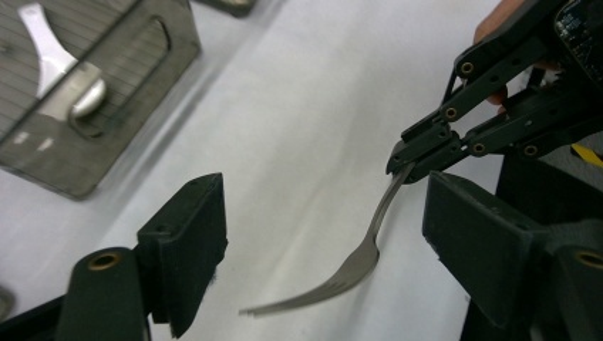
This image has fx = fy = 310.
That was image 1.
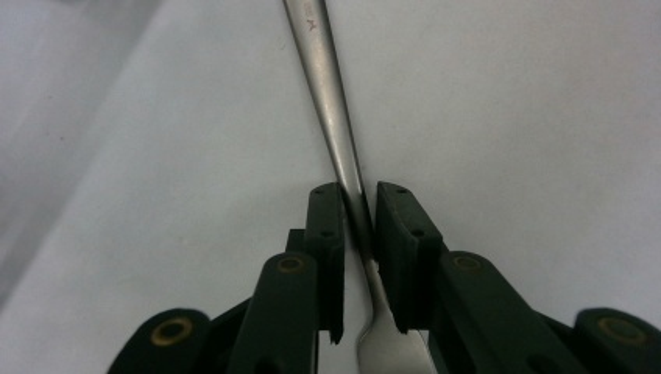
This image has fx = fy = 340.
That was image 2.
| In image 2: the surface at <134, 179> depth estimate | 11 cm. |
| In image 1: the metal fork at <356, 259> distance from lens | 20 cm. |
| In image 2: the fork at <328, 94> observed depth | 10 cm. |
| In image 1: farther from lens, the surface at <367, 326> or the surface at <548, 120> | The surface at <367, 326>. |
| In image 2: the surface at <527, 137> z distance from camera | 11 cm. |
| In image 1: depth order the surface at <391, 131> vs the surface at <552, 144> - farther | The surface at <391, 131>. |
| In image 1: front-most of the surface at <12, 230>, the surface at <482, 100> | The surface at <482, 100>. |
